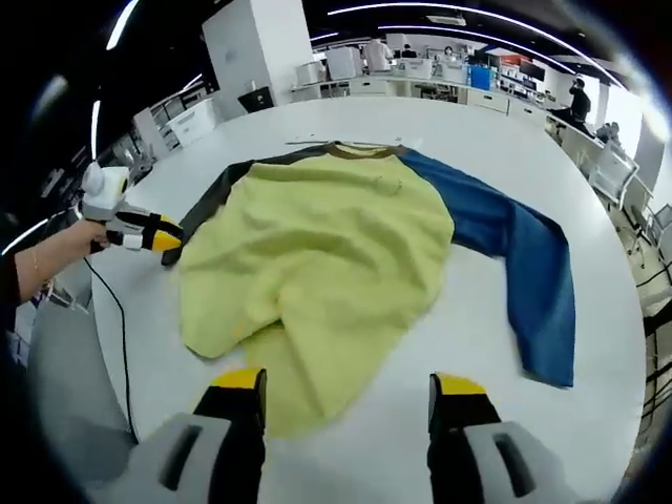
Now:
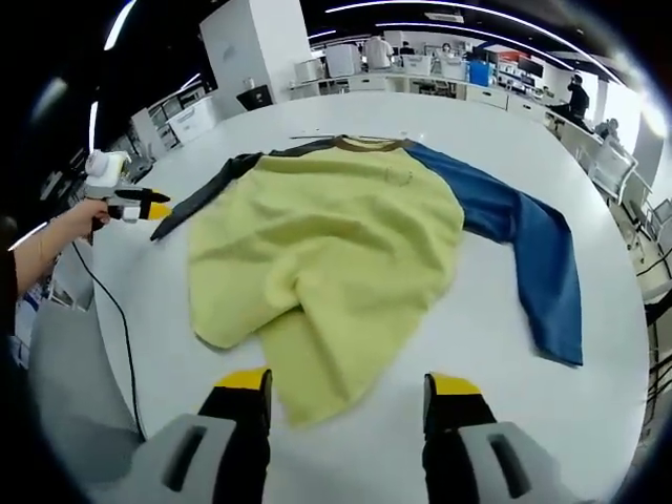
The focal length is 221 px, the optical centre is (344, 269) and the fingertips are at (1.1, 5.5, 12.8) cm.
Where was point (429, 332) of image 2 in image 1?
[410, 352]
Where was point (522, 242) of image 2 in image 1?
[514, 255]
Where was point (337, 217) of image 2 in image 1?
[322, 230]
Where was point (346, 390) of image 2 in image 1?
[322, 408]
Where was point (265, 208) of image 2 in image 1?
[253, 219]
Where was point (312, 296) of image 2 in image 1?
[291, 313]
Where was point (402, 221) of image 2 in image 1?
[387, 234]
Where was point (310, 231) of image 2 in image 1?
[295, 244]
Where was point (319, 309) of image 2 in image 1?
[298, 326]
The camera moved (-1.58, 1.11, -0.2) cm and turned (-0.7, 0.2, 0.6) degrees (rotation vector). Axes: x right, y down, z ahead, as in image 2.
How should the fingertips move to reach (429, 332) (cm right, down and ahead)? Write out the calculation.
In image 1: (410, 352)
Lens distortion: too large to triangulate
Depth by eye ≈ 14.3 cm
Right of the camera ≈ 6.0 cm
Down from the camera ≈ 4.4 cm
From the fingertips = (right, down, depth) - fingertips = (6.0, 4.4, 14.3) - (1.1, 5.5, 12.8) = (4.9, -1.1, 1.5) cm
Between the fingers? no
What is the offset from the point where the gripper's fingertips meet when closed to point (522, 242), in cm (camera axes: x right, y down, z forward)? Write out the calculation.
In image 1: (514, 255)
Lens distortion: too large to triangulate
Depth by eye ≈ 16.7 cm
Right of the camera ≈ 17.7 cm
Down from the camera ≈ -2.7 cm
From the fingertips = (right, down, depth) - fingertips = (17.7, -2.7, 16.7) - (1.1, 5.5, 12.8) = (16.6, -8.2, 3.9) cm
Between the fingers? no
